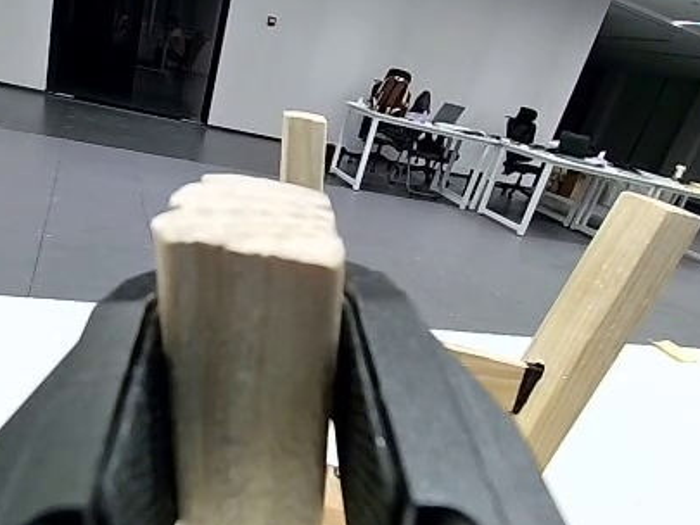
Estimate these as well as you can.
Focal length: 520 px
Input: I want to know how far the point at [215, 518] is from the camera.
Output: 0.082 m
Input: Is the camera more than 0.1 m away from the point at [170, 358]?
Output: No
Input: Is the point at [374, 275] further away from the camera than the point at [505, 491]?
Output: Yes
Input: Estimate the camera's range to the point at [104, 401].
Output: 0.062 m
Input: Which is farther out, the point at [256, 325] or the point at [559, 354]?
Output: The point at [559, 354]
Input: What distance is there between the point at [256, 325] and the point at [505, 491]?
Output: 0.036 m
